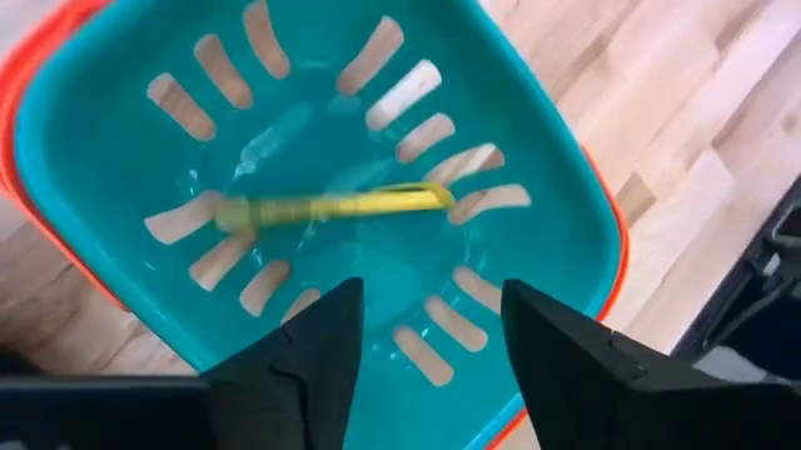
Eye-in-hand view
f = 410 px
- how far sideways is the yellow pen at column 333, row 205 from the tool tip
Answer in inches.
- 2.0 inches left
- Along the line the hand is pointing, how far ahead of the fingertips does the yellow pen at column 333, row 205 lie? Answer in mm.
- ~133 millimeters
